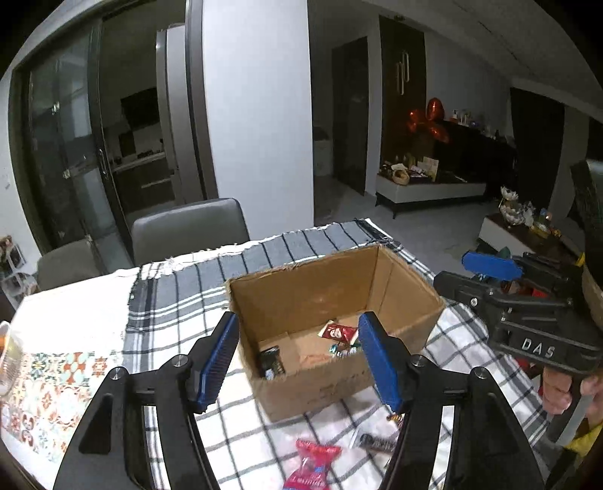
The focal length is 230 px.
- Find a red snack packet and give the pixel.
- (x=336, y=333)
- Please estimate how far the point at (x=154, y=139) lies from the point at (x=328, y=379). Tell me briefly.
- Estimated: 145.5 inches.
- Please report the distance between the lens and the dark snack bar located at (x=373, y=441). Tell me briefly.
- Roughly 8.6 inches from the viewpoint.
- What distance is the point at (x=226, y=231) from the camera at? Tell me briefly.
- Roughly 26.0 inches from the viewpoint.
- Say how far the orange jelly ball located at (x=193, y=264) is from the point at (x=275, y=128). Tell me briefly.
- I can't see the orange jelly ball here.
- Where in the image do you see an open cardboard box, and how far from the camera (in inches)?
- (x=411, y=292), 11.5 inches
